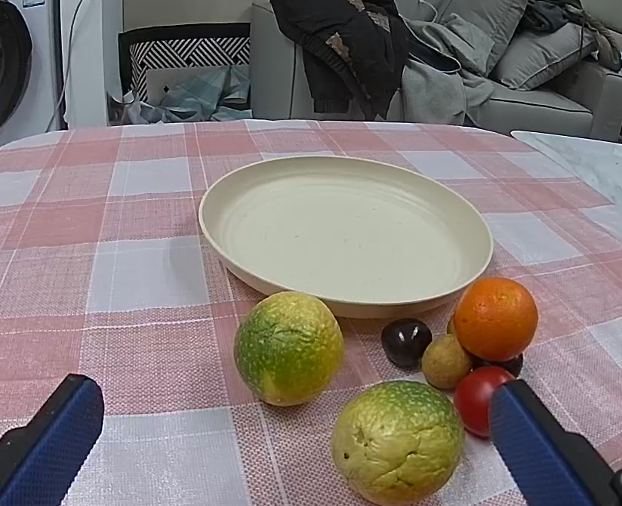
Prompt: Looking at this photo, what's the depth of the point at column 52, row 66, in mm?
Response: 1092 mm.

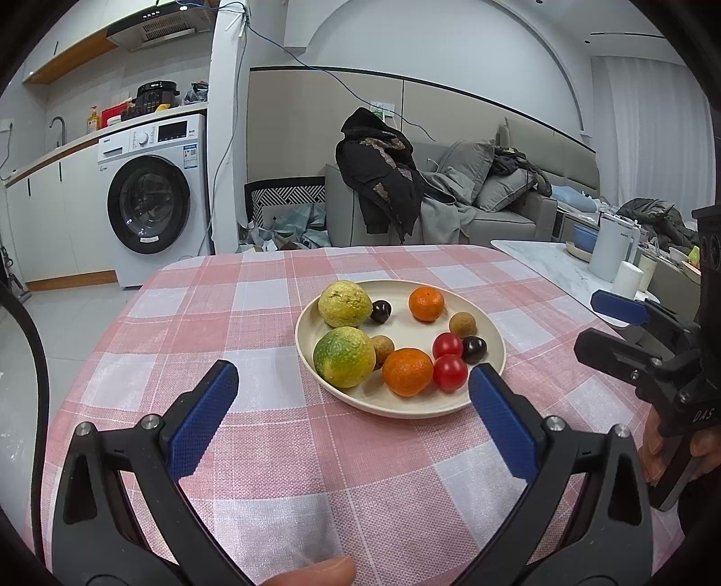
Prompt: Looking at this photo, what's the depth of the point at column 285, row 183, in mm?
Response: 1666 mm.

